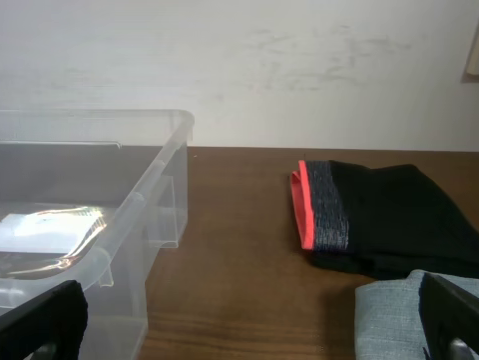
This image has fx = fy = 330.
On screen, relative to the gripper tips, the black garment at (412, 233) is higher.
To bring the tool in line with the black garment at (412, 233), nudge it right.
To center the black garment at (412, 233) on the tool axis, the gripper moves 18.9 centimeters right and 13.0 centimeters down.
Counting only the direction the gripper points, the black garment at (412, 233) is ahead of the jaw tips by 22.7 centimeters.
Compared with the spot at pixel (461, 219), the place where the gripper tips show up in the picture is lower.
